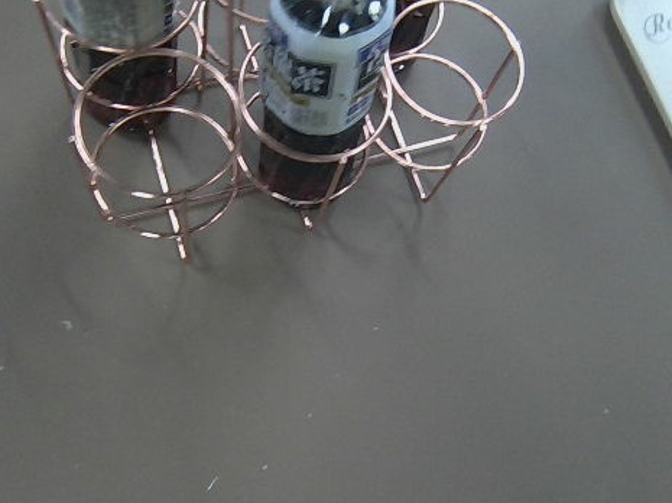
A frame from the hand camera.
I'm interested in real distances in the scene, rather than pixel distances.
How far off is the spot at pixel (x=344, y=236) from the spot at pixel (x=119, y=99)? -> 17.4 cm
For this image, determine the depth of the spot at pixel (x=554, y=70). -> The depth is 56.3 cm.
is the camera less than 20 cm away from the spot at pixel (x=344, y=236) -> no
